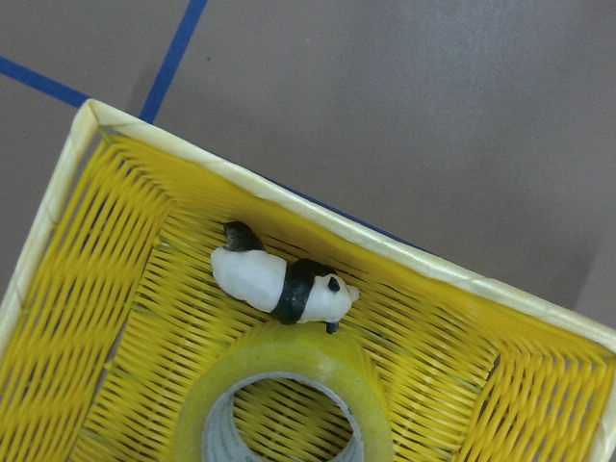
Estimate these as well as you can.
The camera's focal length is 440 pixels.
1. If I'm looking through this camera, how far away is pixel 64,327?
0.240 meters
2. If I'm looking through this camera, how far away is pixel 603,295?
0.267 meters
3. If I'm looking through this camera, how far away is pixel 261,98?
0.275 meters
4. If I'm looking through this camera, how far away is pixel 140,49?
0.279 meters
